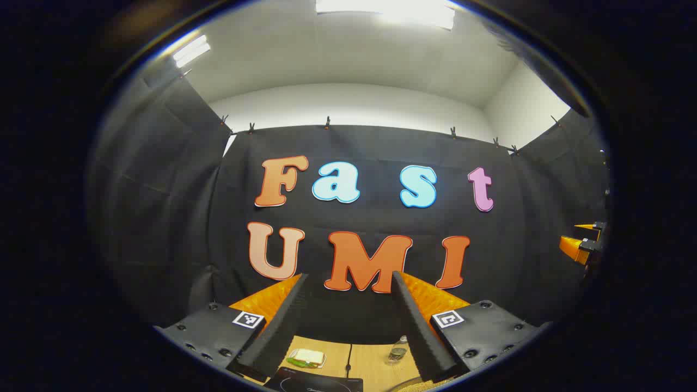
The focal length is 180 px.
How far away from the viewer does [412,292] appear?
127 millimetres

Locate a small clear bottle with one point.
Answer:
[398, 350]

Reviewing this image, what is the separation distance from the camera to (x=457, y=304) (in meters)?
0.10

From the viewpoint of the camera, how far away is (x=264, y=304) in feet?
0.35
